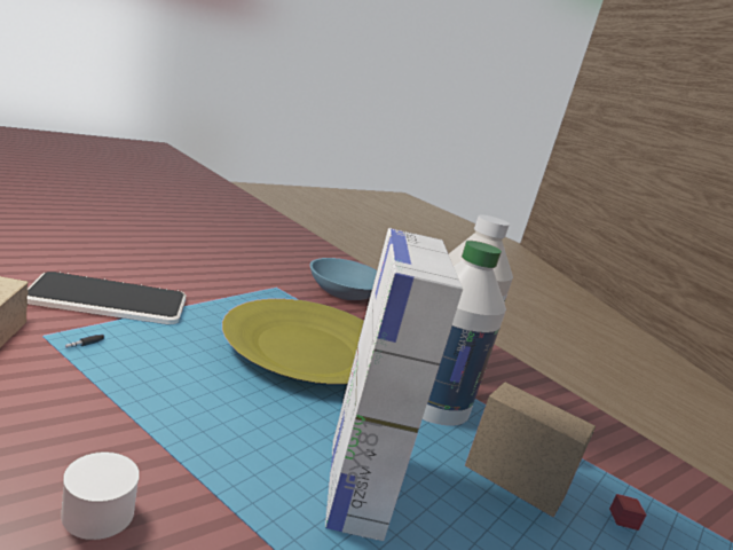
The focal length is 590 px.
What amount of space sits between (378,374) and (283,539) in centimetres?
11.8

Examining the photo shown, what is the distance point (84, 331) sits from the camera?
504 millimetres

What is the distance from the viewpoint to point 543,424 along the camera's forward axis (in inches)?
16.54

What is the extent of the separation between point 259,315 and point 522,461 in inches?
11.43

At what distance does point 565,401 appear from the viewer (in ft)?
2.000

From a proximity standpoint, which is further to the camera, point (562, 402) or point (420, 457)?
point (562, 402)

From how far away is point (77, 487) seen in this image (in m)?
0.308

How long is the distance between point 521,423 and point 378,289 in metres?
0.155

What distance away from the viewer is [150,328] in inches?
21.21

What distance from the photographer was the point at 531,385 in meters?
0.626

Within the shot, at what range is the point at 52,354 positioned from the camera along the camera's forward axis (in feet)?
1.518

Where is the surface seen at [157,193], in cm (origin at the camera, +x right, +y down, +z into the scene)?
(-35.2, -13.8, 97.1)

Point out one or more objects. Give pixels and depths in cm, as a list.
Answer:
- box (528, 447): 42.9 cm
- bowl (345, 276): 77.5 cm
- plate (296, 338): 58.3 cm
- block (628, 511): 43.3 cm

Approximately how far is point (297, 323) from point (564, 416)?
0.932 ft

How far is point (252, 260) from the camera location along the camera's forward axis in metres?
0.776

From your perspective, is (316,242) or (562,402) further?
(316,242)

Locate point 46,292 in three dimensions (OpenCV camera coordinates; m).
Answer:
(-0.301, 0.017, 0.536)
